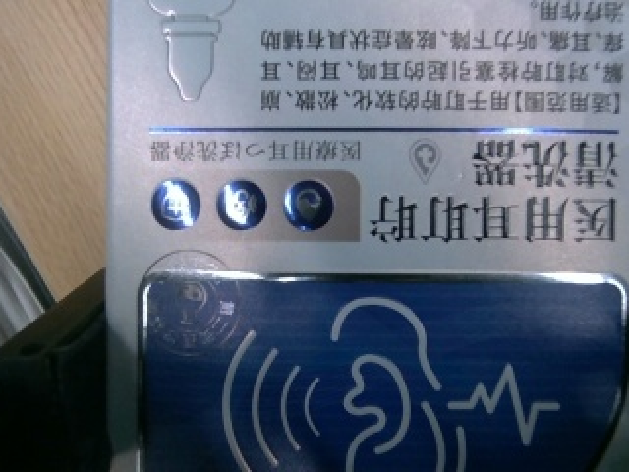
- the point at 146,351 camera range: 67 mm
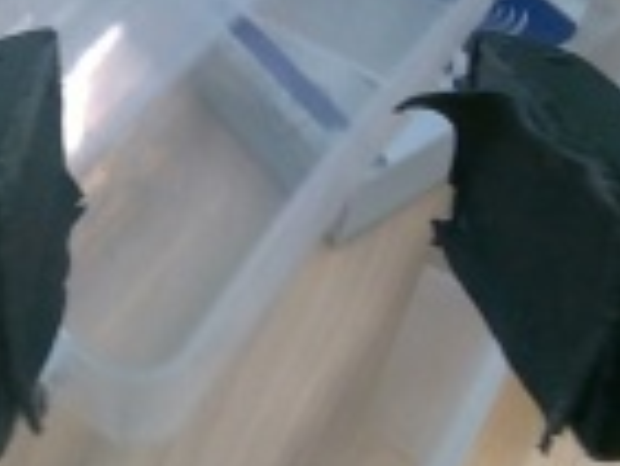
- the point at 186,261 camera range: 316 mm
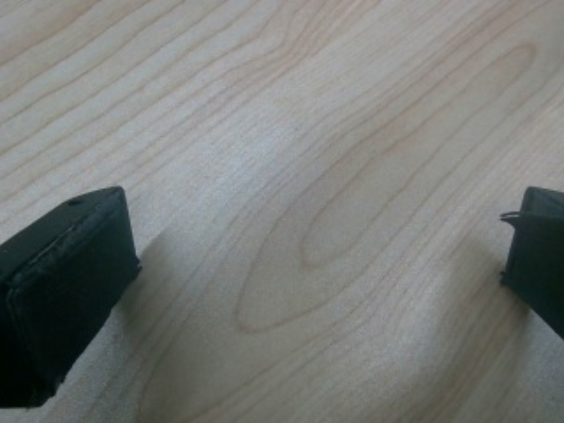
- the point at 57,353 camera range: 65 mm
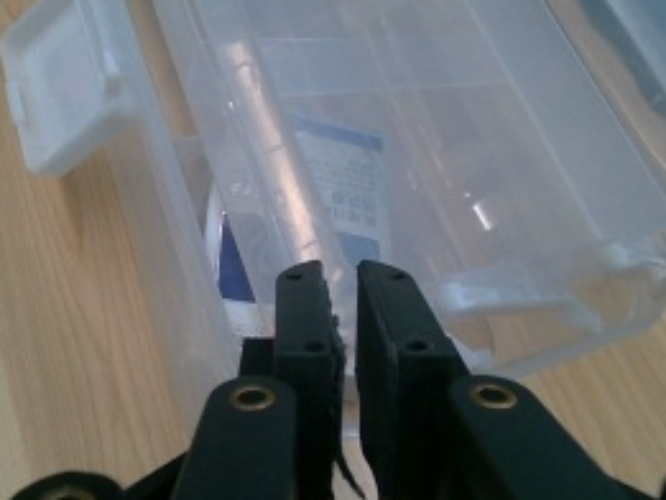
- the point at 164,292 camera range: 250 mm
